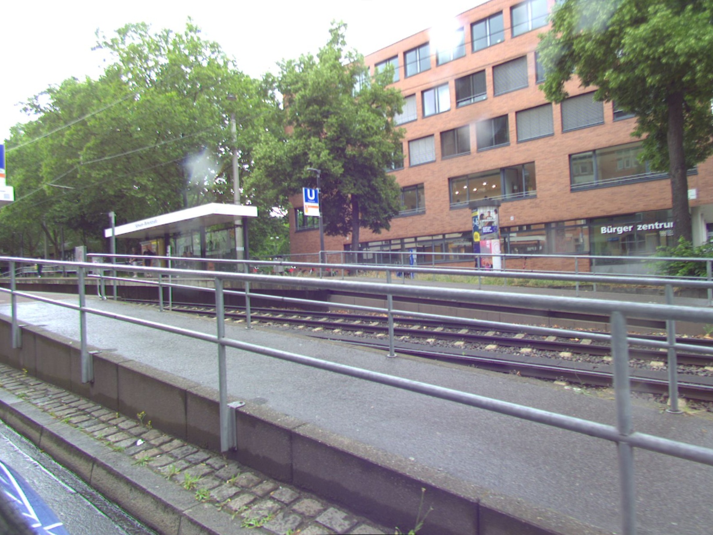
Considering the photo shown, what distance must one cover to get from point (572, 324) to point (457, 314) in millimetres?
2855

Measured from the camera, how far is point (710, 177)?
21475 millimetres

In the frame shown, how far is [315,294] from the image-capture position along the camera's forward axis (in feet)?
51.2

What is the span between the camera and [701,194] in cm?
2170

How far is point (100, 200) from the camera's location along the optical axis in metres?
35.9

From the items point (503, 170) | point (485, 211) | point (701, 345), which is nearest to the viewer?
point (701, 345)

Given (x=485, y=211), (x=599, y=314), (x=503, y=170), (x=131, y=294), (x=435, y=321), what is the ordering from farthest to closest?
1. (x=503, y=170)
2. (x=131, y=294)
3. (x=485, y=211)
4. (x=435, y=321)
5. (x=599, y=314)

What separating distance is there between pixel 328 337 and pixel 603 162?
81.6ft

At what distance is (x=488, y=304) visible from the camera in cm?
1119

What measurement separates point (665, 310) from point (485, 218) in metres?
13.8

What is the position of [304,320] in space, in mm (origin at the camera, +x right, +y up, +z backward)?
(-1548, -1535, -13323)

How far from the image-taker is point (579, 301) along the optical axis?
32.0ft

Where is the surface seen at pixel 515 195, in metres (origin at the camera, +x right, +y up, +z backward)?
(10.05, 4.44, -27.70)

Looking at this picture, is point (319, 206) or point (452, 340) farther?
point (319, 206)

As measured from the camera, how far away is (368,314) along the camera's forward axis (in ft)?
44.8

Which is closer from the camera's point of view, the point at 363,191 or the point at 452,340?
the point at 452,340

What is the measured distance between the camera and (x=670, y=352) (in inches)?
295

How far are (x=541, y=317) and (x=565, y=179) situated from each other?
1846 cm

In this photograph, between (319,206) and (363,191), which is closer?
(319,206)

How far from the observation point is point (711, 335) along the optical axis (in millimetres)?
8200

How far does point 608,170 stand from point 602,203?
6.65 meters

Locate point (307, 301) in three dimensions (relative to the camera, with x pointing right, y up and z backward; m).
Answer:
(-1.71, -1.18, -15.82)

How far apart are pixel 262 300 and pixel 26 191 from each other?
32.8 meters
